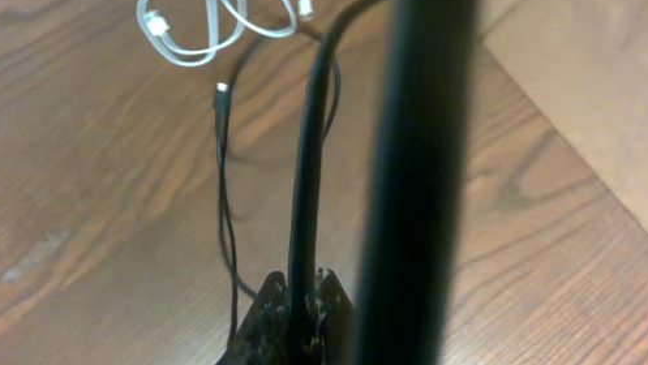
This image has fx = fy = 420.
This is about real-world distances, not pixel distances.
Input: How distant is the spot at (385, 46) from the spot at (503, 334)?
Output: 0.317 m.
Input: From where this photo was taken, how far away is the spot at (546, 170)?
Output: 0.451 m.
Input: Need depth of the spot at (214, 37) from the camera.
Output: 0.443 m.
Input: camera to the spot at (453, 236) distance pls
Output: 0.442 m.
Input: From this vantage point, how far off is the spot at (385, 46)?
Output: 0.452 m.
